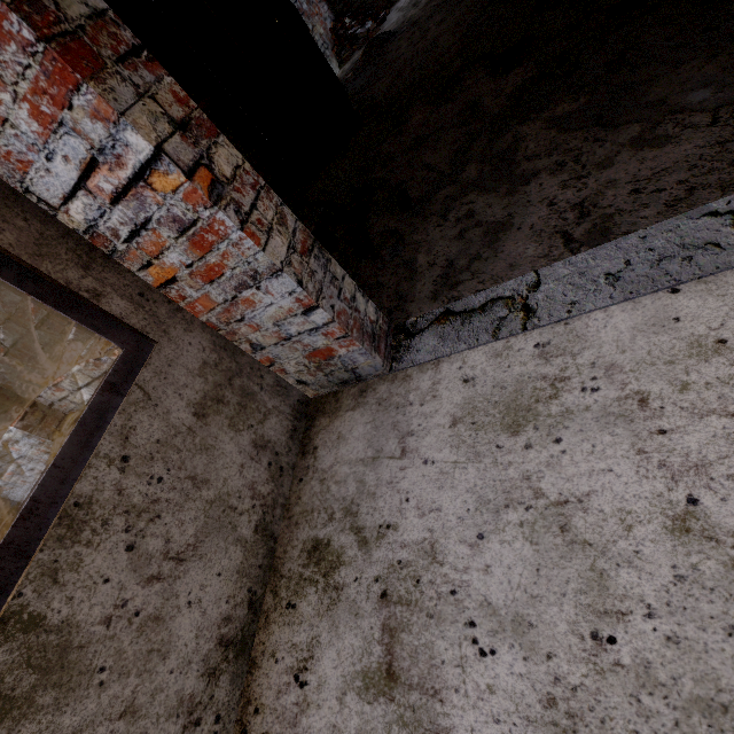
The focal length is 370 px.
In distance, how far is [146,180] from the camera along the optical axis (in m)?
1.08

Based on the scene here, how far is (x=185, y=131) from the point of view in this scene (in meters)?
1.10

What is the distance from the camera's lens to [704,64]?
1.60m

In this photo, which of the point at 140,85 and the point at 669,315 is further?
the point at 669,315

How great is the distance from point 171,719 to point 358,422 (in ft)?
3.73

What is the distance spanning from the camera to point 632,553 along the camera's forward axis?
887mm

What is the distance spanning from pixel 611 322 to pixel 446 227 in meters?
1.15

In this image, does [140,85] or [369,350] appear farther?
[369,350]

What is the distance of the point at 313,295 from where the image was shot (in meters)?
1.41

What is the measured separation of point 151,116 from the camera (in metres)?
1.02

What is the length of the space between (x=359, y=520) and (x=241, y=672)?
2.19ft

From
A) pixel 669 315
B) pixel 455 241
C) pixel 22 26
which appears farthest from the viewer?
pixel 455 241

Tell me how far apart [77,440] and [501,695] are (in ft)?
4.46

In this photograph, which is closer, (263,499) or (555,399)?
(555,399)

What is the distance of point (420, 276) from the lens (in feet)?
6.55

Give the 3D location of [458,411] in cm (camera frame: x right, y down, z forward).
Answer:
(35, 17, 140)

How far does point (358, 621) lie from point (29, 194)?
1722mm

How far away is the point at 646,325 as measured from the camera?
1158 mm

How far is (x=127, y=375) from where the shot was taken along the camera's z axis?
1.29 m

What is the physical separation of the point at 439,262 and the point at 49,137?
1583 millimetres

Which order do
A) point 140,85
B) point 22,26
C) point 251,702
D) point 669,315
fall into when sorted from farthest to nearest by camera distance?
point 251,702 > point 669,315 > point 140,85 > point 22,26

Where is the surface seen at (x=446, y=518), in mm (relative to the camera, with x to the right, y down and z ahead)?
(261, 497, 1201)

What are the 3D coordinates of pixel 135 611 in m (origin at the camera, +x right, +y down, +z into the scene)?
(-0.70, 0.74, 1.11)
